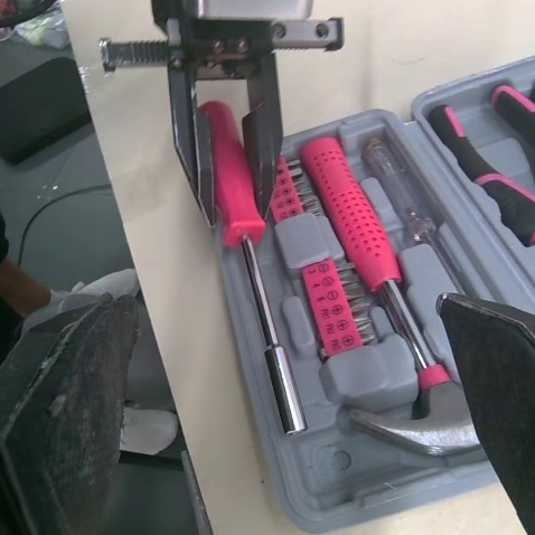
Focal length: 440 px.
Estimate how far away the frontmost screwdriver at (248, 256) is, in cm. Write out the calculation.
True span ~ 16.1 cm
Edge pixels: (217, 102), (285, 432)
Span in the image = sqrt((285 - 217)**2 + (432 - 102)**2) = 337 px
Distance = focal length * true span / span in the image = 440 * 16.1 / 337 = 21.0 cm
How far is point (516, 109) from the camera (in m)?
0.242
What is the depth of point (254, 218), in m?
0.209
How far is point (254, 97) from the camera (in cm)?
21.2
